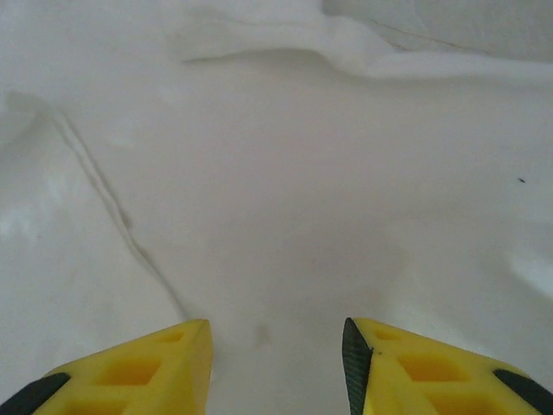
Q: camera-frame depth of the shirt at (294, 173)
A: 14.0 cm
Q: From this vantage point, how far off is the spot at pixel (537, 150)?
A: 11.7 cm
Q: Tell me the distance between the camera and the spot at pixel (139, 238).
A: 15.6 cm
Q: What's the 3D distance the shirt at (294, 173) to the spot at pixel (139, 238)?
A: 7.7 cm
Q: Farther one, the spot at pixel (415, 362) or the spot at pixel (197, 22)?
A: the spot at pixel (197, 22)
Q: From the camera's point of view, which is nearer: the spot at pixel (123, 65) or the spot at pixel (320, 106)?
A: the spot at pixel (320, 106)
